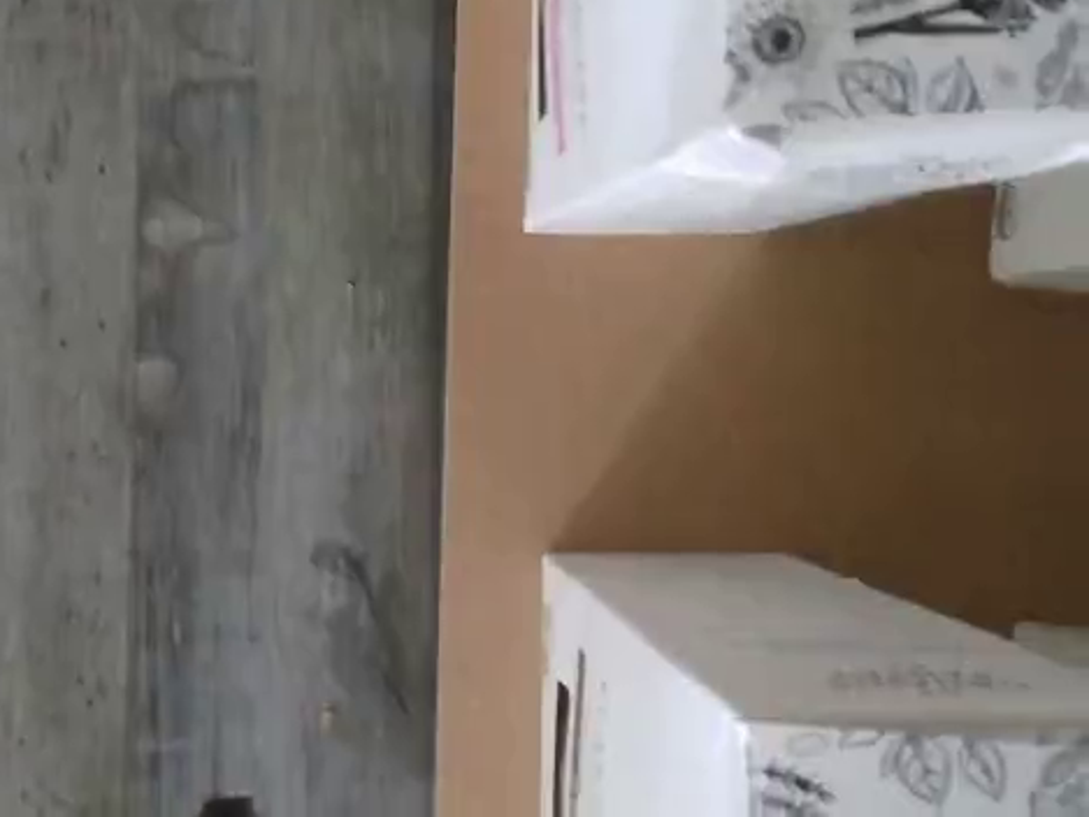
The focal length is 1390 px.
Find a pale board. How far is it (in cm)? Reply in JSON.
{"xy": [695, 377], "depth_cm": 37.6}
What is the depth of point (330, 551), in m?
0.441
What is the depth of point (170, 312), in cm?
44.1
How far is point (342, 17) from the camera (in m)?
0.449
